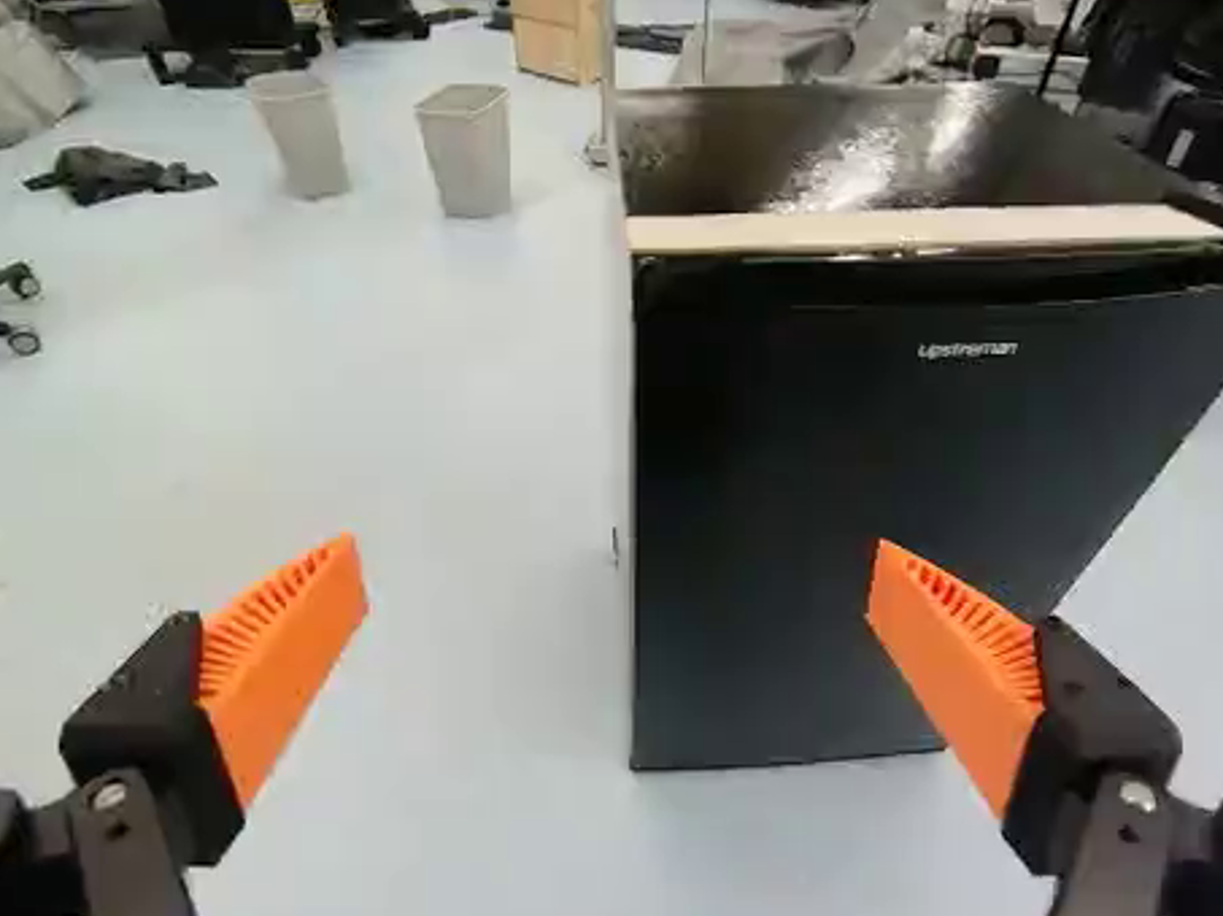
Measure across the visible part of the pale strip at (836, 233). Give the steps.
Actual size ≈ 42.5 cm
Edge pixels: (627, 239), (1216, 224)
Size in pixels = √((1216 - 627)² + (239 - 224)²) = 589 px
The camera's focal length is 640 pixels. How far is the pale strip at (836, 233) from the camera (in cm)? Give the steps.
Distance = focal length × actual size / size in pixels = 640 × 42.5 / 589 = 46.2 cm
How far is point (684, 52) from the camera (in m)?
3.675
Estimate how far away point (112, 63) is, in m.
4.186
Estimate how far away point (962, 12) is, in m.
2.115
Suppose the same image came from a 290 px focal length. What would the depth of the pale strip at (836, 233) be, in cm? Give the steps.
Distance = focal length × actual size / size in pixels = 290 × 42.5 / 589 = 20.9 cm
